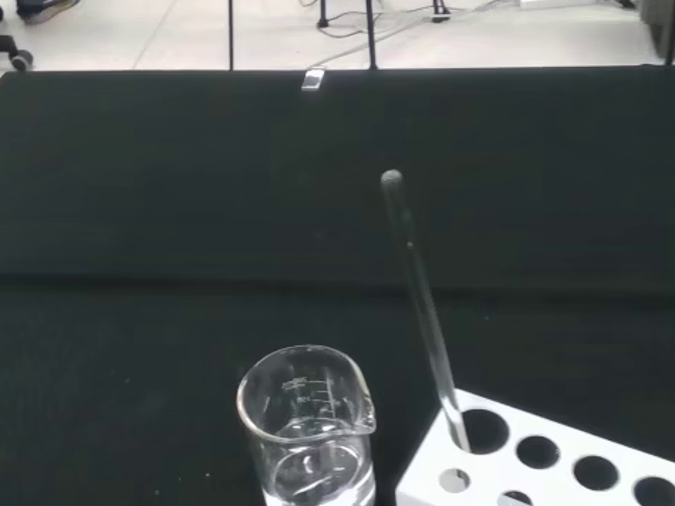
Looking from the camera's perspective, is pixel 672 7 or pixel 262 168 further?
pixel 672 7

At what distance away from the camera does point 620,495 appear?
1.301ft

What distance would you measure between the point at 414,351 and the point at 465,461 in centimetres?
18.1

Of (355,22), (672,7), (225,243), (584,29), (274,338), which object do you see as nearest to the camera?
(274,338)

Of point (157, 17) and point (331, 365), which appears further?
point (157, 17)

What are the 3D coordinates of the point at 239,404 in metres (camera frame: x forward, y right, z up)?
(0.447, -0.050, -0.078)

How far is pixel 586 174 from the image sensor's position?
0.734 meters

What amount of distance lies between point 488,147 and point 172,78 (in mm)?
354

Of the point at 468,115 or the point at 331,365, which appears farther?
the point at 468,115

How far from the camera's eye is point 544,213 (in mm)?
699

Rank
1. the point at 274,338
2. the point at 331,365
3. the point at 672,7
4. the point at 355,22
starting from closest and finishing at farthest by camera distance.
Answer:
the point at 331,365 → the point at 274,338 → the point at 672,7 → the point at 355,22

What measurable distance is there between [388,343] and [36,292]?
0.925 ft

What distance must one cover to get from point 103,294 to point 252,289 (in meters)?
0.116

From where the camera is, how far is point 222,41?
8.552 ft

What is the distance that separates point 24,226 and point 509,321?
418mm

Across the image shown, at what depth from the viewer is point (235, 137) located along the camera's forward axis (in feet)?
2.722

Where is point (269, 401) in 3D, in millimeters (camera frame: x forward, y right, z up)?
(481, -38, -83)

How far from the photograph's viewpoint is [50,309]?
66.8 cm

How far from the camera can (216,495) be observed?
0.524m

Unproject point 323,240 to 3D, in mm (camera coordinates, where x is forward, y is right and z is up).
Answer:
(699, -11, 10)

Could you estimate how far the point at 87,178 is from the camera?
31.42 inches

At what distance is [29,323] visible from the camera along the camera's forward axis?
2.157 feet

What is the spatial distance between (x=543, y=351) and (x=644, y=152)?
257 millimetres
